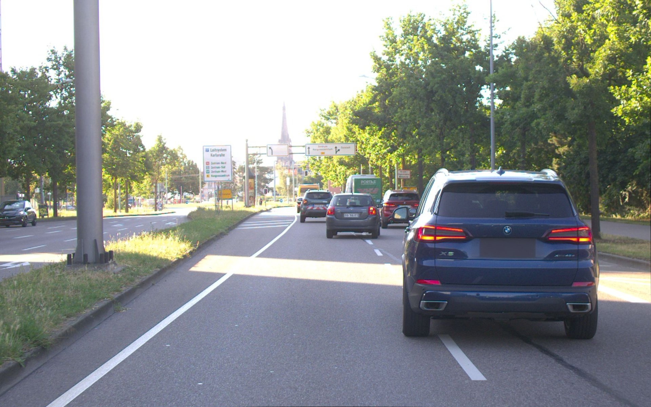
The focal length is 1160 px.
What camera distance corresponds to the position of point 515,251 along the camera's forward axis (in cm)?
1062

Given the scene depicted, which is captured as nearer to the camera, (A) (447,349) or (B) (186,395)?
(B) (186,395)

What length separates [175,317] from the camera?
14002 millimetres

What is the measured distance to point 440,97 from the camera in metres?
51.8

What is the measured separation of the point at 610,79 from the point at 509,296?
64.5 feet

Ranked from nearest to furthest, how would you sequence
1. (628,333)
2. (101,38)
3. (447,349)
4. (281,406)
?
(281,406) → (447,349) → (628,333) → (101,38)

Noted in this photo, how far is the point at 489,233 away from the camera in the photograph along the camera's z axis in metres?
10.5

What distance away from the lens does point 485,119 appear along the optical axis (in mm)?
51585

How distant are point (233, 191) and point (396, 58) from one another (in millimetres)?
13828

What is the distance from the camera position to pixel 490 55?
50.0 m

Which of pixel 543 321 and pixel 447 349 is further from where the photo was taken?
pixel 447 349

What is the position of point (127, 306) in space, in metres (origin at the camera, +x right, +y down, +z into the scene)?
(-2.42, 1.31, 14.36)

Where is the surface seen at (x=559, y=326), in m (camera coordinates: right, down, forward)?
(2.16, 1.16, 10.65)

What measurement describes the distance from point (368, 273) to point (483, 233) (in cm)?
1111

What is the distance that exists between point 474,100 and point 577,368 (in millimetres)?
40974

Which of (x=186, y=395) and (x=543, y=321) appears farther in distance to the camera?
(x=543, y=321)

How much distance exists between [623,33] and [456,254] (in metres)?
14.9

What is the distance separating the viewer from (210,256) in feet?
88.6

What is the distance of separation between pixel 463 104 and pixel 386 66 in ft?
76.3

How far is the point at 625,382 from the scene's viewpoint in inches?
375

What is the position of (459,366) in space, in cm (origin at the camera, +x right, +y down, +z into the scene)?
(122, 148, 1038)

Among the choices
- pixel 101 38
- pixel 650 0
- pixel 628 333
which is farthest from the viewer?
pixel 650 0

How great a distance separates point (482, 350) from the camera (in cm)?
1135
